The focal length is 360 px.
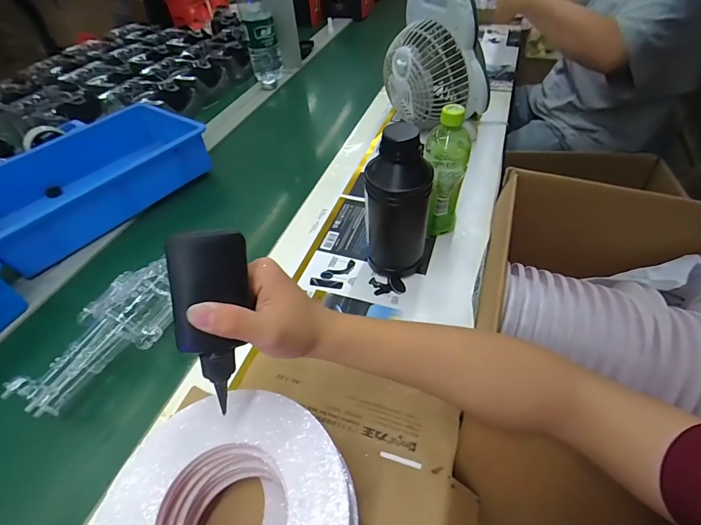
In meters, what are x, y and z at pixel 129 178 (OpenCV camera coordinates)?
(-0.400, -0.153, 0.654)

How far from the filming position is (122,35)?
121.9cm

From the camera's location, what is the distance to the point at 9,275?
58.2cm

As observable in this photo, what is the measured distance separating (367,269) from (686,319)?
43.8cm

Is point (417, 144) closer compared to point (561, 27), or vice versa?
point (417, 144)

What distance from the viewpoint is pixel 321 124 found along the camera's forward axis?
104.10 inches

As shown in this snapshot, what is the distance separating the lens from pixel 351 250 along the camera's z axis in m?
0.600

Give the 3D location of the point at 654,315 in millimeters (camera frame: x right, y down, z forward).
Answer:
(404, 71, 478)

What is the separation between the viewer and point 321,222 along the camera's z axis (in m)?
0.652

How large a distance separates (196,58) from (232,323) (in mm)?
1097

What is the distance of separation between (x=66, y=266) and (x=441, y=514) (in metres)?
0.676

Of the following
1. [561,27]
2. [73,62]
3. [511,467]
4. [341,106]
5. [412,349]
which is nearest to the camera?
[412,349]

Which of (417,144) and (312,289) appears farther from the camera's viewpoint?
(312,289)

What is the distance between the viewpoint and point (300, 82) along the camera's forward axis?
1.126 metres

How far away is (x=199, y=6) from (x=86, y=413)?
5.218 ft

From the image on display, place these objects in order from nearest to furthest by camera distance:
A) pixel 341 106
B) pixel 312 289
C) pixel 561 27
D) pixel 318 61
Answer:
1. pixel 312 289
2. pixel 561 27
3. pixel 318 61
4. pixel 341 106

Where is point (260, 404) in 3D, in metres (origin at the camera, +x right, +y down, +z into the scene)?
(-0.084, 0.132, 0.337)

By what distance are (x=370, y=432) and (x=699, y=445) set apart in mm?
278

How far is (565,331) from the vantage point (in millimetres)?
497

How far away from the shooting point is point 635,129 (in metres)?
0.974

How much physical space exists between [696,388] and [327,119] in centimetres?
251.2

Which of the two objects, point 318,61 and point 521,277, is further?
point 318,61

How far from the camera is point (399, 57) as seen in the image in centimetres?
70.1
